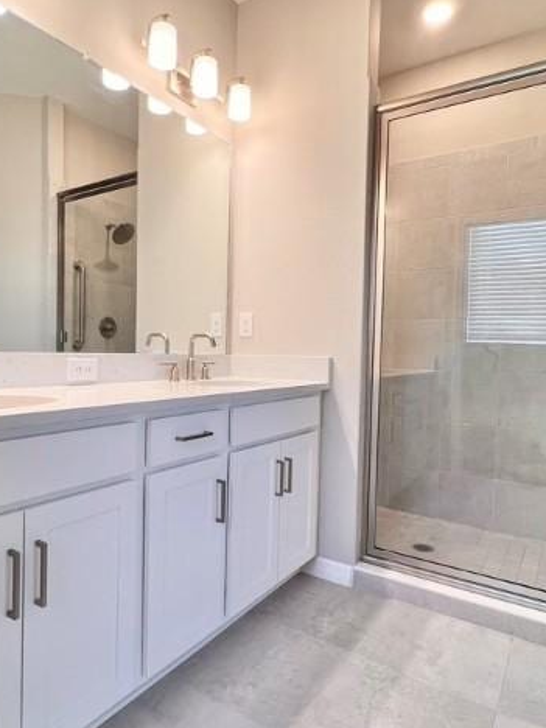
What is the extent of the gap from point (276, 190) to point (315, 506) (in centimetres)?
140

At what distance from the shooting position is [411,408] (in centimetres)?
240

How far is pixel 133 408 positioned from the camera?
1146 mm

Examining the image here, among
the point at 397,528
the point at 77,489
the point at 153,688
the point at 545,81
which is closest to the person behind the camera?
the point at 77,489

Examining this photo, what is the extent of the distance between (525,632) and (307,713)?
2.94 ft

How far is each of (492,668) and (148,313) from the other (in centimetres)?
173

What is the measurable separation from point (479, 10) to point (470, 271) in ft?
4.15

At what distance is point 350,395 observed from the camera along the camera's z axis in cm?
204

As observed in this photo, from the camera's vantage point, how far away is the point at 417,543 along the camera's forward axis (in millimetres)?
2226

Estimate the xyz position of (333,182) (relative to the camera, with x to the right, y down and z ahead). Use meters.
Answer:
(0.25, -0.76, 2.06)

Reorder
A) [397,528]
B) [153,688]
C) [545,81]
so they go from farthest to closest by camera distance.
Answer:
[397,528] > [545,81] > [153,688]

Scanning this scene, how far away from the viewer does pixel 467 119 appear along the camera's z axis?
2.30 metres

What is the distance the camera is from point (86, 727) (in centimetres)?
107

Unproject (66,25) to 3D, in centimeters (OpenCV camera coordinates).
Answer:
(-68, -110, 156)

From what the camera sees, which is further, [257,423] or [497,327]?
[497,327]

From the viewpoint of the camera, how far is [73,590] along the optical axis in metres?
1.03

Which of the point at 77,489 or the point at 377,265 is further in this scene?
the point at 377,265

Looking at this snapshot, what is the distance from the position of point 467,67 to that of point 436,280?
132 centimetres

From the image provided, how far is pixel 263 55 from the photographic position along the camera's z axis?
7.32 feet

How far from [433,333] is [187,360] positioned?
3.95 feet

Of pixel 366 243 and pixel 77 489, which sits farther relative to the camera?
pixel 366 243

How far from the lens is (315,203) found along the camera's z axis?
2099 mm

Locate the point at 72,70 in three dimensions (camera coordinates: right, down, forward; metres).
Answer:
(-0.68, -0.99, 1.61)
